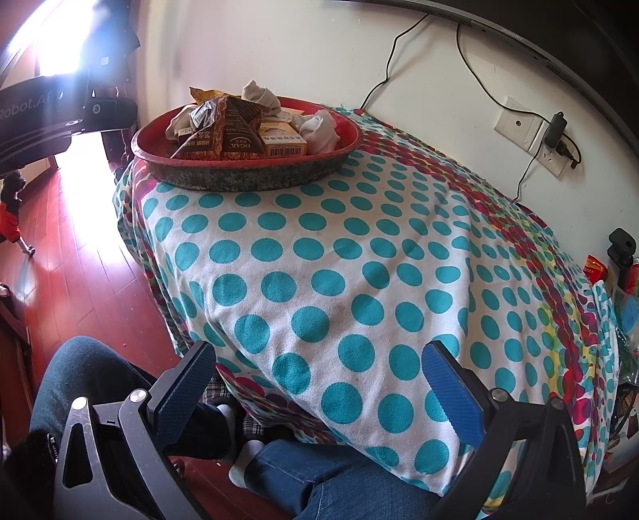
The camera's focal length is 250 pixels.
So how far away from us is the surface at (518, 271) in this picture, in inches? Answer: ~9.3 in
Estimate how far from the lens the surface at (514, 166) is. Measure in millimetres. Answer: ~351 mm
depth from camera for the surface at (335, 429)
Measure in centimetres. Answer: ~12.2 cm
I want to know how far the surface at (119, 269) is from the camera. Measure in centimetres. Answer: ~79.5 cm
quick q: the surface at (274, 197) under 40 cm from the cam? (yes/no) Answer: yes
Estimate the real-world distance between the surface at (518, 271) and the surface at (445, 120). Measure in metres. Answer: ~0.358 m
